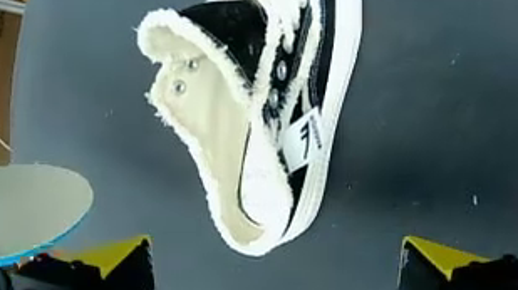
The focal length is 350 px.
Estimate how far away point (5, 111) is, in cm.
112.5
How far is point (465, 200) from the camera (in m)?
0.218
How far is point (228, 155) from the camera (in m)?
0.259
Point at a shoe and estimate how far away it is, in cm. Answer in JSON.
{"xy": [257, 61], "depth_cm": 18.5}
